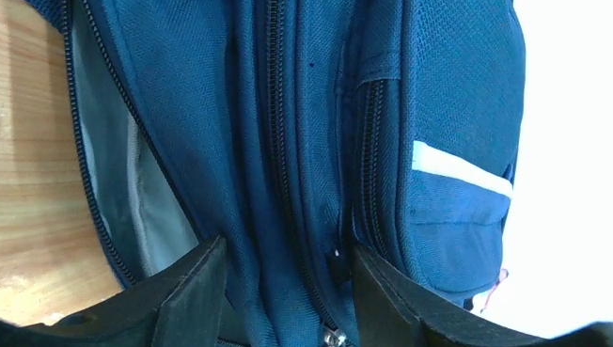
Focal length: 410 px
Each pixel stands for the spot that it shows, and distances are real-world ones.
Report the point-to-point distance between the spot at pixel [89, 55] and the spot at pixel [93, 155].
1.4 in
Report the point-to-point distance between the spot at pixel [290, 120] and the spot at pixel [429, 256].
2.9 in
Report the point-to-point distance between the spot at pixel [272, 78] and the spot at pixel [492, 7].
4.4 in
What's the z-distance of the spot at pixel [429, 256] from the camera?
5.9 in
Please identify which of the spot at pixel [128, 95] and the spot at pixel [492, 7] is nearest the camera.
the spot at pixel [128, 95]
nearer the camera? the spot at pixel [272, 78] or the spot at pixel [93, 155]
the spot at pixel [272, 78]
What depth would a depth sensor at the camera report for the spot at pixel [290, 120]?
4.8 in
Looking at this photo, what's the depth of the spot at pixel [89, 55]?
5.5 in
